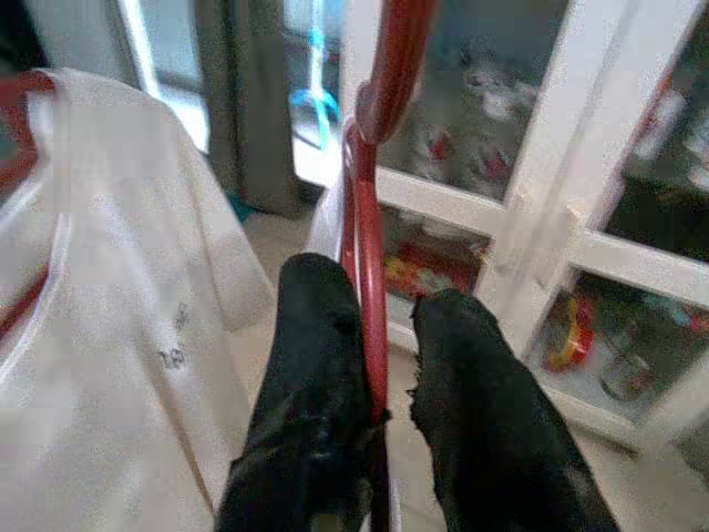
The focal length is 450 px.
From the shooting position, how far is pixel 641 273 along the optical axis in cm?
64.8

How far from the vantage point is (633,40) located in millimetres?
492

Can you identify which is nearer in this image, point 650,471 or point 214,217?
point 214,217

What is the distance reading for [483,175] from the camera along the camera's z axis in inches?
28.13

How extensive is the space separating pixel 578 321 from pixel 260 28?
3.051 feet

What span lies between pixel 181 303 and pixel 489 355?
0.333 m

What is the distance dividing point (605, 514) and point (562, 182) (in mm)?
629

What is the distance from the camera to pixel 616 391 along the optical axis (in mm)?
897

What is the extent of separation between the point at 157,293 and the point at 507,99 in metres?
0.541

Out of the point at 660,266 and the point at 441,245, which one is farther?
the point at 441,245

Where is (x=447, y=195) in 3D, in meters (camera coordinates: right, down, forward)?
(0.153, -0.105, 0.731)

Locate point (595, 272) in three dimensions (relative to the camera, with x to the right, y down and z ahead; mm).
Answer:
(369, 18, 680)

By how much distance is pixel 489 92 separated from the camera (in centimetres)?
64.9

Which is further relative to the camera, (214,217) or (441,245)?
(441,245)

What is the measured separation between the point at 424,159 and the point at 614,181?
0.285 meters

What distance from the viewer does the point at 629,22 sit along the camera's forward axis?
483 millimetres

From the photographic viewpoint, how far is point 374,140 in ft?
0.391

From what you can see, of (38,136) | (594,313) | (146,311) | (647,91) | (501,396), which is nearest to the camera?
(501,396)

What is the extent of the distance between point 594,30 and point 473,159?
0.808ft

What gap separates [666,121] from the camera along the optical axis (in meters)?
0.554

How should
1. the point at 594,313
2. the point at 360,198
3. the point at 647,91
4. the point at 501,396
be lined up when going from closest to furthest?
1. the point at 501,396
2. the point at 360,198
3. the point at 647,91
4. the point at 594,313

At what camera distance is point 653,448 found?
3.030ft

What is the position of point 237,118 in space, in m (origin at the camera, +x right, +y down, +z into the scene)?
(-0.296, -0.363, 1.141)
